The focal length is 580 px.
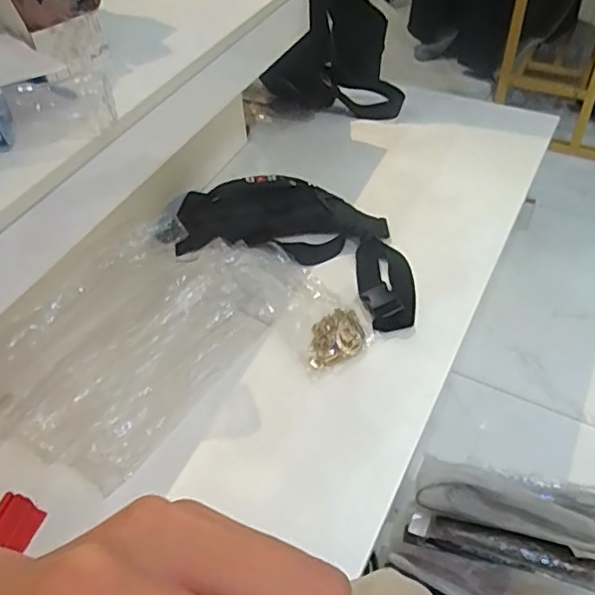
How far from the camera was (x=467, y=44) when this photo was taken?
6.707 ft

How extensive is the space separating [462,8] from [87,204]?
61.88 inches

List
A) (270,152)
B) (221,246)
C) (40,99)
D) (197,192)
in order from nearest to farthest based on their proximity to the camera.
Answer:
1. (40,99)
2. (221,246)
3. (197,192)
4. (270,152)

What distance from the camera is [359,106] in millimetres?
1244

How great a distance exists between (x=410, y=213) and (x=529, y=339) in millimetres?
408

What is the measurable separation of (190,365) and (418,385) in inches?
12.20

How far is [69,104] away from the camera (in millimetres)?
655

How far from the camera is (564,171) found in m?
1.533

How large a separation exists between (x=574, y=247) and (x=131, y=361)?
1.043 meters

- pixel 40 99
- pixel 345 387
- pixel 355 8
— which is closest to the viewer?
pixel 40 99

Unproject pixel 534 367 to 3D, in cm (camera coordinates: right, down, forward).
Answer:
(47.0, 13.9, 115.9)

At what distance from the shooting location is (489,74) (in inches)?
79.57

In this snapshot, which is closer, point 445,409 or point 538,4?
point 445,409

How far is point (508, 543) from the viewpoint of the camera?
2.691ft

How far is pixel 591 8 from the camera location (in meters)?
1.556

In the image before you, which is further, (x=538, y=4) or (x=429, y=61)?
(x=429, y=61)

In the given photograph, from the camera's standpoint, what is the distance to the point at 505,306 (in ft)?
4.057

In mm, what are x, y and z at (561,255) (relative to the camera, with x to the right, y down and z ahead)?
(598, -96, 1324)

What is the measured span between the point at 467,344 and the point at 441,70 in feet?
4.328

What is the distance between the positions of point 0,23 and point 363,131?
0.682 meters

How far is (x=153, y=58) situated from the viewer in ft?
2.631

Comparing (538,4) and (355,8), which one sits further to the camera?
(538,4)

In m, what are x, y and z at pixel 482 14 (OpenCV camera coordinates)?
(0.613, -0.941, 1.943)
